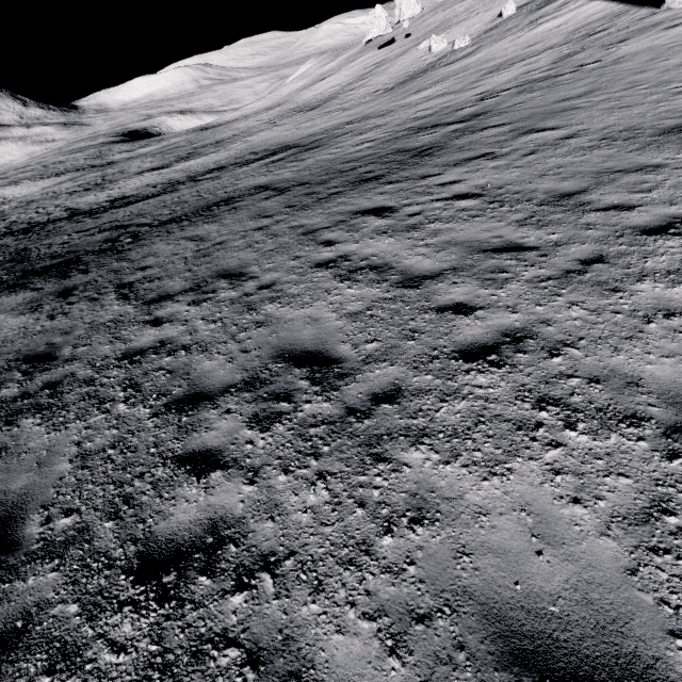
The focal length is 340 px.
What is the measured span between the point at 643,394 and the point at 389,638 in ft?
11.1

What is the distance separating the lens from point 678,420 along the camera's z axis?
3260mm

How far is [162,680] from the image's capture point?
2.51 meters

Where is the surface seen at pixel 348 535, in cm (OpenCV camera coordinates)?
(7, 173, 303)

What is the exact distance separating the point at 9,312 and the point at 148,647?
1077cm

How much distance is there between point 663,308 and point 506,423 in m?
2.82

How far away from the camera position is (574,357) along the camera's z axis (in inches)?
160

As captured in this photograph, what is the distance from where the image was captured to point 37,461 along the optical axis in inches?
177

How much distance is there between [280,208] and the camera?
11711 millimetres

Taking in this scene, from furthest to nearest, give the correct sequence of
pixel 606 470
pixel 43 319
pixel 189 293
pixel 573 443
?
pixel 43 319 > pixel 189 293 > pixel 573 443 > pixel 606 470

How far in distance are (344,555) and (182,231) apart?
1265 centimetres

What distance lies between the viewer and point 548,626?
235cm

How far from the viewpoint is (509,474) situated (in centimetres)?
317

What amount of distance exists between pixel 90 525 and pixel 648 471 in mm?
5437

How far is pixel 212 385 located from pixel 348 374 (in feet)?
6.75

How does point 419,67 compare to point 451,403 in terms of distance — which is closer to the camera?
point 451,403

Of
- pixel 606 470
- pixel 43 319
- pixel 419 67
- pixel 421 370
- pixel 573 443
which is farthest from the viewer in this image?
pixel 419 67

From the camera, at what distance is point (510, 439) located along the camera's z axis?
343cm

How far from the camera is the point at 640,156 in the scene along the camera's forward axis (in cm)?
773

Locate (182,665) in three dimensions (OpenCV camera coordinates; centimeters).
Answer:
(-118, 243, 255)

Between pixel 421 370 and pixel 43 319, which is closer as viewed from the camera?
pixel 421 370

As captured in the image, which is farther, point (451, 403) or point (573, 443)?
point (451, 403)

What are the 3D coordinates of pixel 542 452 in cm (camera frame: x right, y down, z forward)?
(194, 107, 327)
